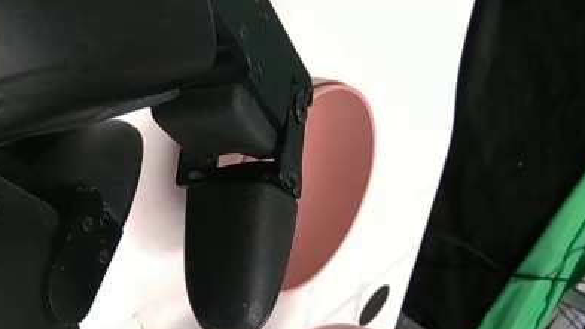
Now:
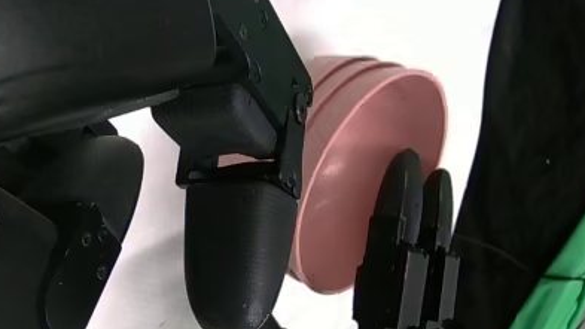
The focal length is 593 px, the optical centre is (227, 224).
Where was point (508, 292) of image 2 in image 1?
[479, 289]
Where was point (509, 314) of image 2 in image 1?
[480, 311]
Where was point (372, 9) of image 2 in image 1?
[346, 17]
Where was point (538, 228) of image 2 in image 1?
[509, 228]
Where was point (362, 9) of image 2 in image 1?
[336, 17]
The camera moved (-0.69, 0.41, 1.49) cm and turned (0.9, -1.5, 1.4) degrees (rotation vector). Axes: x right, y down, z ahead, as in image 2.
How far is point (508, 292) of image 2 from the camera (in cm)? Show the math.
Same point in image 1: (479, 289)
Lens distortion: small
Without the rotation = (479, 289) rotated by (-0.9, 1.5, -1.4) degrees = (500, 293)
Shift in x = 500 - 508 = -8 px, too small to triangulate
Estimated depth ~ 102.8 cm
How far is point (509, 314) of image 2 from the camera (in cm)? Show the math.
Same point in image 1: (480, 311)
Lens distortion: small
Without the rotation = (480, 311) rotated by (-0.9, 1.5, -1.4) degrees = (501, 315)
Shift in x = 501 - 509 = -8 px, too small to triangulate
Estimated depth ~ 104.6 cm
